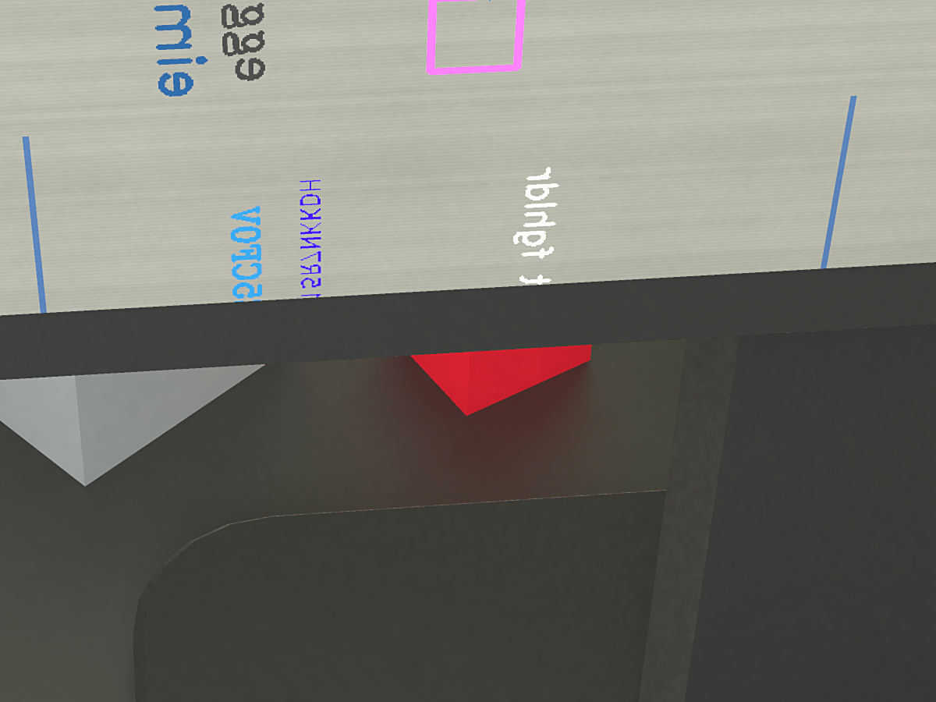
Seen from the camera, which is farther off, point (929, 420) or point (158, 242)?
point (929, 420)
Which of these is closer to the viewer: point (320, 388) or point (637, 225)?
point (637, 225)
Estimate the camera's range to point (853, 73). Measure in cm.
29.6 cm
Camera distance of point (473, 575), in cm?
45.5 cm
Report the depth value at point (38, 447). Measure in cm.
48.7 cm
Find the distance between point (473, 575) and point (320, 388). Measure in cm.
6.4 cm
